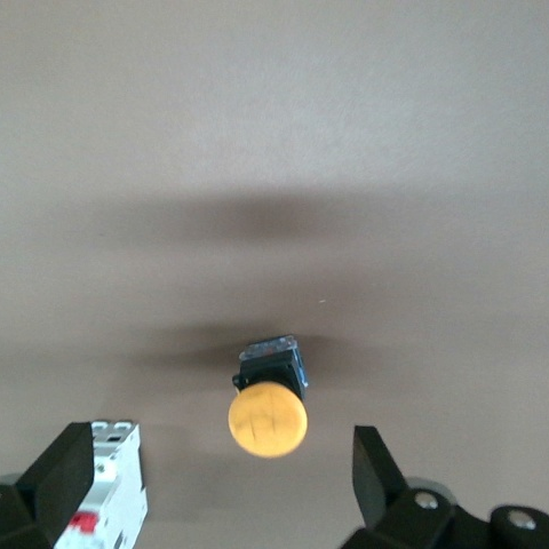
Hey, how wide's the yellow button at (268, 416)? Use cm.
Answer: 3.9
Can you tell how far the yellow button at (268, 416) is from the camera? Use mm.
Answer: 216
